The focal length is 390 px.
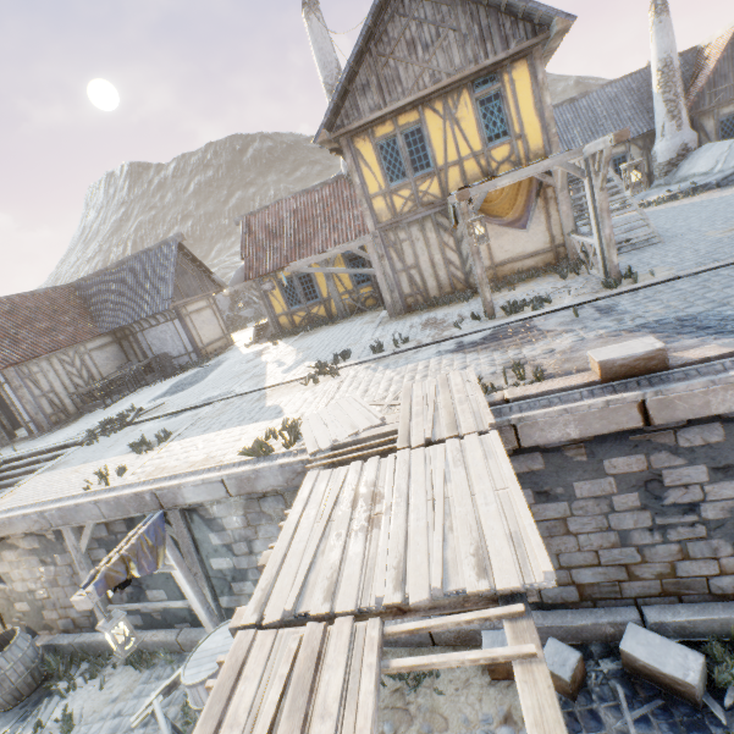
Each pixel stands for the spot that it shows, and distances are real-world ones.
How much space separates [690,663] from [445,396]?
161 inches

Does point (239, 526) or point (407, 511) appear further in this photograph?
point (239, 526)

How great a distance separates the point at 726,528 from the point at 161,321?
20.7 m

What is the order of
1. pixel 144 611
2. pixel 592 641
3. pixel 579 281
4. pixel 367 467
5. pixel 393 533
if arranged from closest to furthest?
1. pixel 393 533
2. pixel 367 467
3. pixel 592 641
4. pixel 144 611
5. pixel 579 281

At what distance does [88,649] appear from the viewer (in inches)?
325

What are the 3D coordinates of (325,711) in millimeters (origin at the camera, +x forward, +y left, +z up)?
(2341, 247, -2030)

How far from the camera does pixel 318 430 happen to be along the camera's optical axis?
21.1ft

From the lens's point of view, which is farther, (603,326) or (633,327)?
(603,326)

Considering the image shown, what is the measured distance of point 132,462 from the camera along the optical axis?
28.8 ft

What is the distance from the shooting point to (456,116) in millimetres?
11191

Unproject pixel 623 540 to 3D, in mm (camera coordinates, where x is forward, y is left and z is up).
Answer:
(5202, -3357, -2267)

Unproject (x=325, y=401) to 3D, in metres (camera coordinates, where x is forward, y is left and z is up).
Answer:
(8.10, 0.87, -0.70)

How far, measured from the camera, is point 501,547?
9.82 ft

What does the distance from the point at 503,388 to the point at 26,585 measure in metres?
11.0

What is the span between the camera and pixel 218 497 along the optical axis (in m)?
6.52

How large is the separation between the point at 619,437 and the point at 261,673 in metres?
4.65

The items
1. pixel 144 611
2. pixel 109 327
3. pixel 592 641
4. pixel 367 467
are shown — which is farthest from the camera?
pixel 109 327

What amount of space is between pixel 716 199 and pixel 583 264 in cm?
732

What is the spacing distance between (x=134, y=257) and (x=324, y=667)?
21895 millimetres

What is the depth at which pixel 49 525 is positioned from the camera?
7743 mm

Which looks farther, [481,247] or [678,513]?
[481,247]

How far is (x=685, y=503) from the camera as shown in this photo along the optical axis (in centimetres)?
492

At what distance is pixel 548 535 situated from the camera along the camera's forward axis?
5.44 meters
